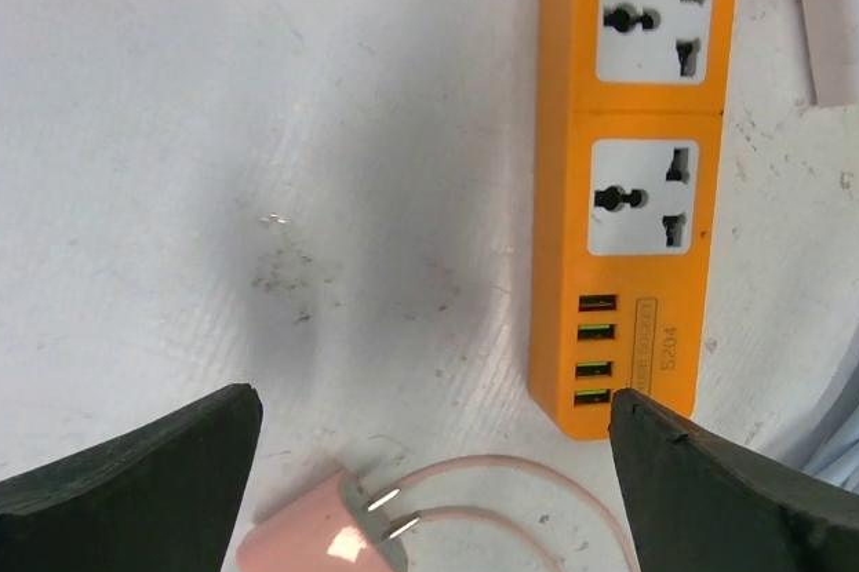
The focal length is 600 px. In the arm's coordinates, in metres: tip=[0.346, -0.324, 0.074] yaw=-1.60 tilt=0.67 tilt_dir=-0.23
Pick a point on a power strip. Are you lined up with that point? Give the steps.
Power strip: at (633, 47)
Going straight down, the gripper lands at: (412, 336)
Gap right in the image ≈ 0.060 m
Gap up in the image ≈ 0.090 m
Image right, in the arm's axes = (cos(yaw), sin(yaw)) = (cos(-1.60), sin(-1.60)) = (-0.029, -1.000)
Image up, in the arm's axes = (-sin(yaw), cos(yaw)) = (1.000, -0.029)
Move = gap right × image right + gap up × image up = 0.060 × (-0.029, -1.000) + 0.090 × (1.000, -0.029) = (0.088, -0.063) m
Target = tip + move = (0.346, -0.324) + (0.088, -0.063) = (0.434, -0.387) m
Distance to move = √(0.088² + (-0.063)²) = 0.108 m
Lined up (within 0.02 m)? 0.108 ≥ 0.02, so no
